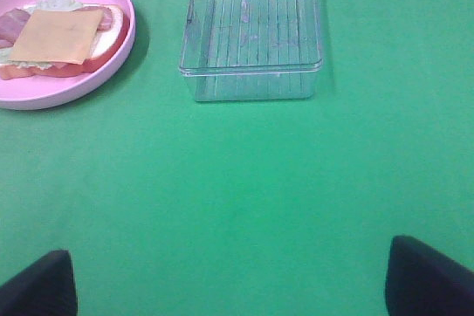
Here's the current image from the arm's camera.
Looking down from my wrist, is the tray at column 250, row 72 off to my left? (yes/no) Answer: No.
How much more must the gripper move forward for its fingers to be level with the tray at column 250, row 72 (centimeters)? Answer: Roughly 30.3 cm.
